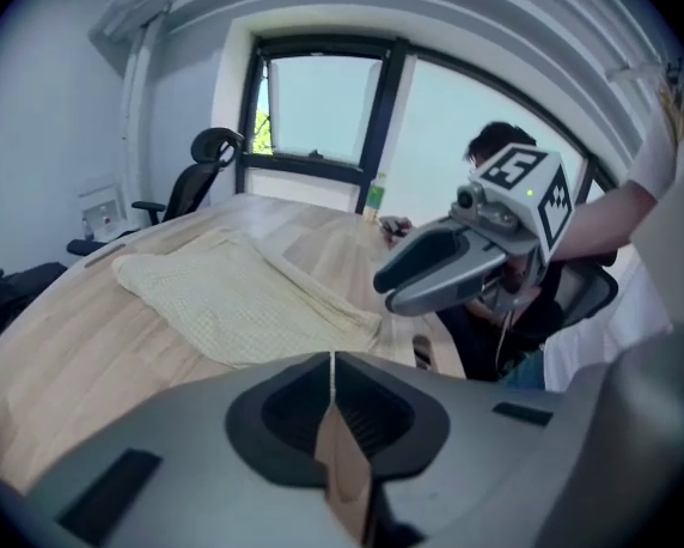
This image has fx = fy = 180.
**Question:** Based on this photo, what's the distance between the spot at pixel (382, 107) and the pants seen at (245, 302)?
A) 44.5 inches
B) 91.0 inches
**Answer:** A) 44.5 inches

**Question:** Camera distance of the pants seen at (245, 302)?
A) 9.2 inches
B) 4.4 inches
**Answer:** A) 9.2 inches

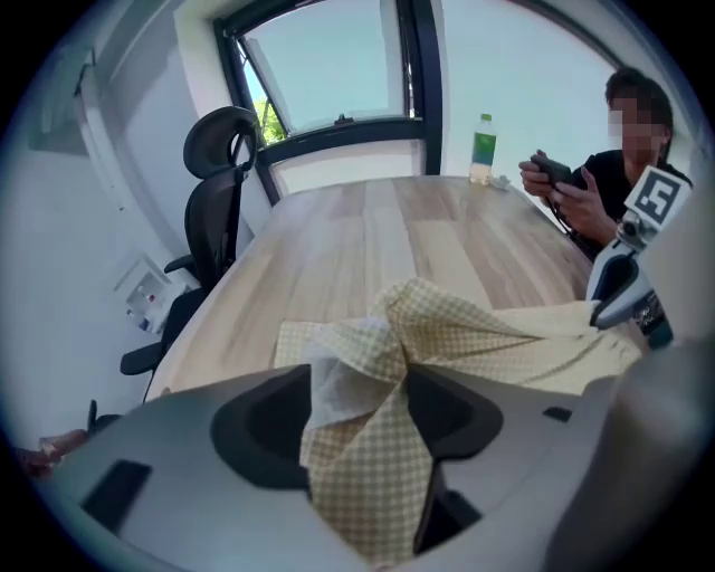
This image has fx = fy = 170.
**Question:** Based on this photo, what's the distance between the office chair seen at (223, 156) and the spot at pixel (502, 197)?
A) 19.5 inches
B) 27.4 inches
**Answer:** B) 27.4 inches

**Question:** Camera distance of the spot at pixel (256, 210)?
A) 144.5 inches
B) 311.8 inches
C) 67.0 inches
D) 31.0 inches
**Answer:** D) 31.0 inches

